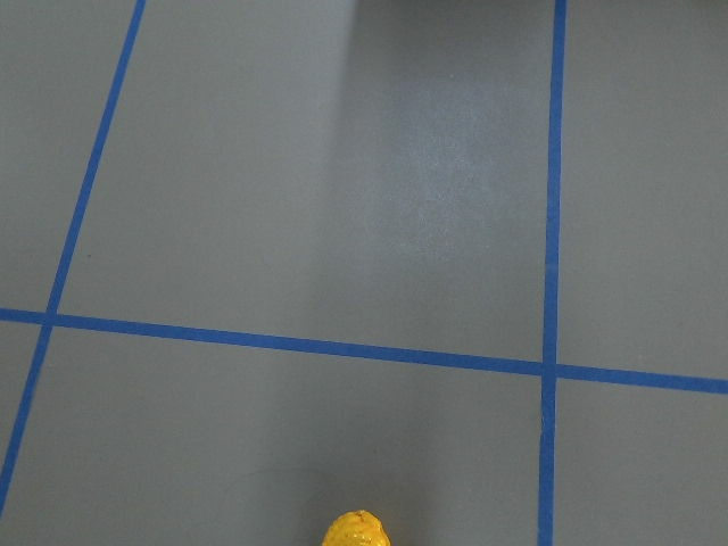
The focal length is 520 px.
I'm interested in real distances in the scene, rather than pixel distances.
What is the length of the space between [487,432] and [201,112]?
364 mm

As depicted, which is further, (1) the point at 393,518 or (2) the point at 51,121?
(2) the point at 51,121

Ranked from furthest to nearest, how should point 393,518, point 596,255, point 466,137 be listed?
point 466,137
point 596,255
point 393,518

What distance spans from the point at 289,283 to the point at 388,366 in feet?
0.34

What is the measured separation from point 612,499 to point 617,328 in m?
0.12

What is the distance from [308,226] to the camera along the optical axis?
435 millimetres

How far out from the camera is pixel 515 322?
1.310 ft

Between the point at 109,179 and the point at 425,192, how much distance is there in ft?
0.91

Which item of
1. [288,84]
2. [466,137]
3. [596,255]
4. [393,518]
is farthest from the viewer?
[288,84]

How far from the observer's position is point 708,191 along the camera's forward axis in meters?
0.41

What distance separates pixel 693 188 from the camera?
413 millimetres

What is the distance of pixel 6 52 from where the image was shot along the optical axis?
1.681 ft

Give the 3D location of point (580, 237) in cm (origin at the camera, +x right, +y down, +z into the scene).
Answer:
(17.0, -2.7, 41.2)

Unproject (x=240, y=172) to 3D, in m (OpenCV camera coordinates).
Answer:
(-0.107, -0.085, 0.454)

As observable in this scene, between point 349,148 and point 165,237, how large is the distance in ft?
0.57

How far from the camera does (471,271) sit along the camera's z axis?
0.41 metres

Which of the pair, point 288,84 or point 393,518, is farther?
point 288,84

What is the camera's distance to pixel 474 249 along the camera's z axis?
1.368 feet

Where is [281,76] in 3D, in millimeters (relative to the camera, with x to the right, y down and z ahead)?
(-75, -176, 475)

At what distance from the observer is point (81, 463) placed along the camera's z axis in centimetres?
40.1

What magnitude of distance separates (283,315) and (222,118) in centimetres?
19.0

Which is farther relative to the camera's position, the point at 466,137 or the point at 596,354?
the point at 466,137

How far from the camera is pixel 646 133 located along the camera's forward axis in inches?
16.89
